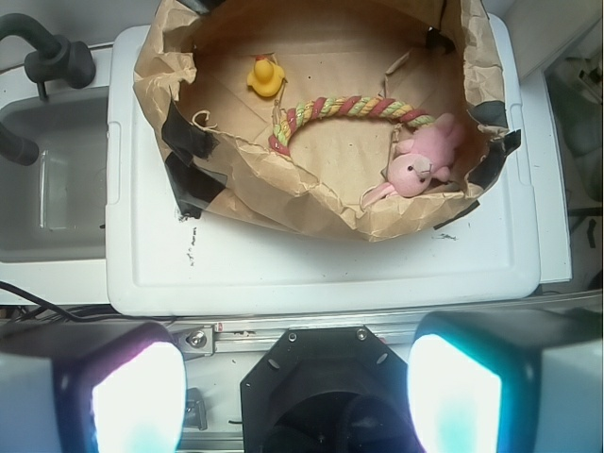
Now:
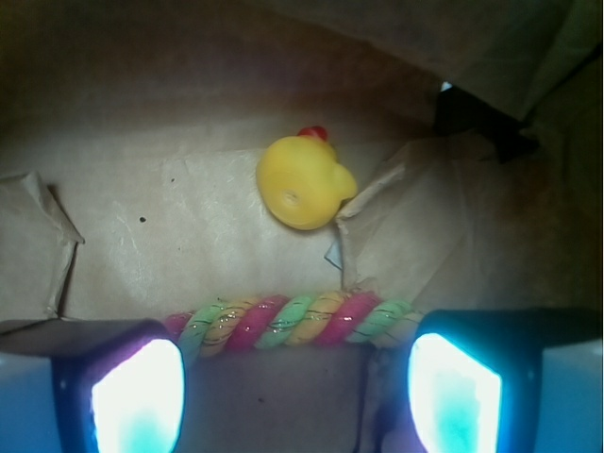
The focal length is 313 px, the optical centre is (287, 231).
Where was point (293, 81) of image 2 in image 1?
[369, 26]
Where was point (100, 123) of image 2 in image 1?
[295, 39]
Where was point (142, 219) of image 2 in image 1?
[310, 75]
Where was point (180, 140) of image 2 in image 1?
[325, 47]
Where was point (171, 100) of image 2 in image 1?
[322, 32]
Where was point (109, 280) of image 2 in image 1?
[297, 96]
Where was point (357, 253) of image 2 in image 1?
[391, 91]
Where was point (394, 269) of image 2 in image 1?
[405, 98]
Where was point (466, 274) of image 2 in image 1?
[436, 102]
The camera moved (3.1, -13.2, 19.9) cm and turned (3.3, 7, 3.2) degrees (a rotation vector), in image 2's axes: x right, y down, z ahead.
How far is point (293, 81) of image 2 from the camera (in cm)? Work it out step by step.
In image 1: (369, 26)
Lens distortion: too large to triangulate
Depth by eye ≈ 11.8 cm
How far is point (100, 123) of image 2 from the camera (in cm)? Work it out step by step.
In image 1: (295, 39)
Lens distortion: too large to triangulate
Depth by eye ≈ 11.3 cm
